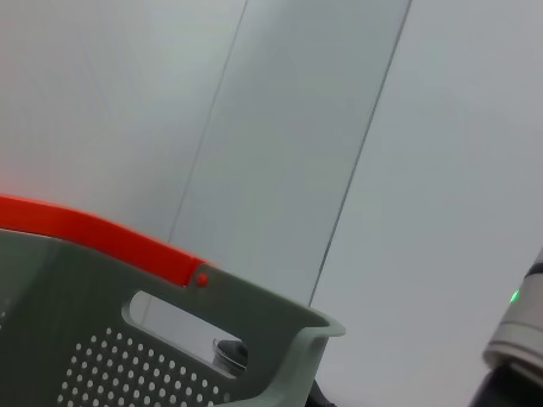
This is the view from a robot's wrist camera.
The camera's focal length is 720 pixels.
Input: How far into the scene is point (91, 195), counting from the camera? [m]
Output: 0.593 meters
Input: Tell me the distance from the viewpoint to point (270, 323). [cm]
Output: 46.8 centimeters
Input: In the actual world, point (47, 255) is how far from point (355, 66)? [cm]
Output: 52.3 centimeters
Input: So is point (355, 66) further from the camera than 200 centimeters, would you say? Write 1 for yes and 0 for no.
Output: 0
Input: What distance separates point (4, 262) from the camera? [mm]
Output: 507 millimeters
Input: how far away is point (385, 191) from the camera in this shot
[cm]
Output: 97.9 centimeters
